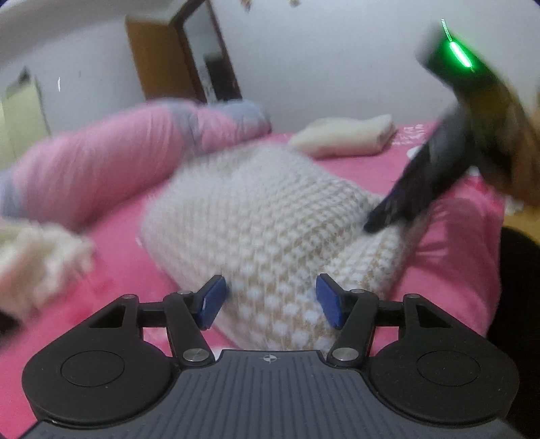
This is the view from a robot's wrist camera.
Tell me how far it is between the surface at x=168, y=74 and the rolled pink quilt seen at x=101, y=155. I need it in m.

1.950 metres

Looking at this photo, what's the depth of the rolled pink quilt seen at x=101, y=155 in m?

Its depth is about 0.582 metres.

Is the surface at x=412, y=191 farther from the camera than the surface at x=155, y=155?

No

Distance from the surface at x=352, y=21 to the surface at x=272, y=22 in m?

It comes to 0.613 metres.

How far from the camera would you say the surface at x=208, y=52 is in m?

It's 2.298 metres away.

